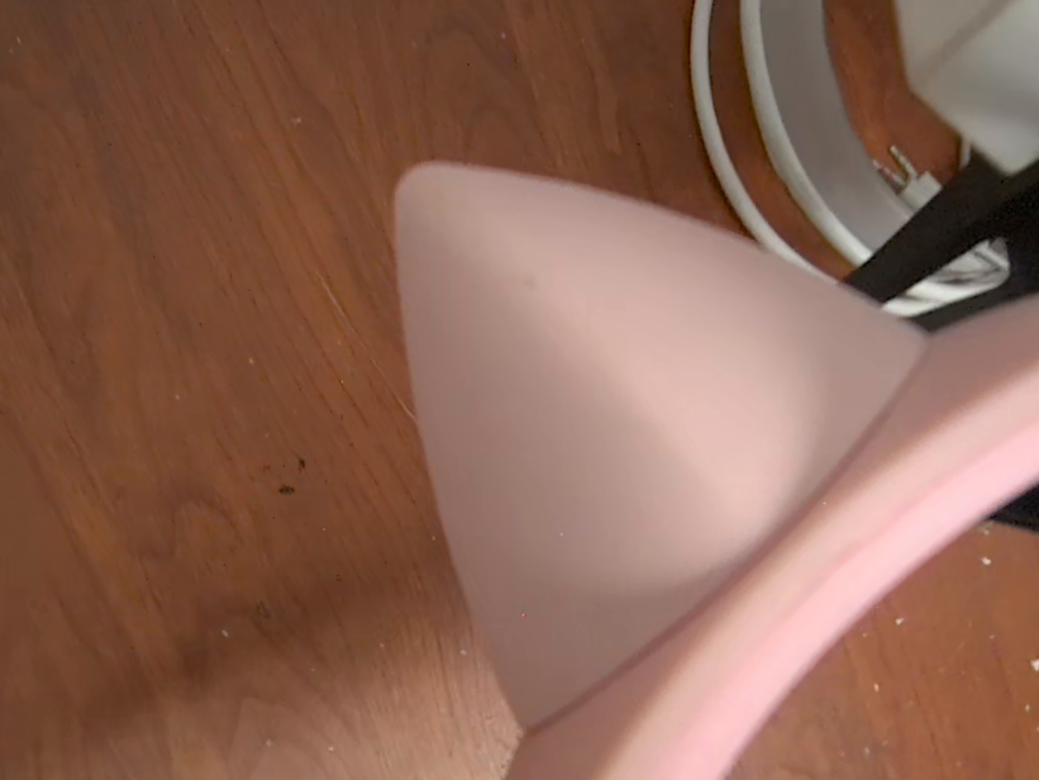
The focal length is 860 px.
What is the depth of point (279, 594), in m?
0.255
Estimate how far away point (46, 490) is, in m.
0.231
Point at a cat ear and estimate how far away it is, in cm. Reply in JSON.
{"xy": [651, 386], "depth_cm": 6.7}
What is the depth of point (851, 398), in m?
0.066
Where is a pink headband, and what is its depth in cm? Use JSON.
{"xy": [709, 450], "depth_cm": 6.5}
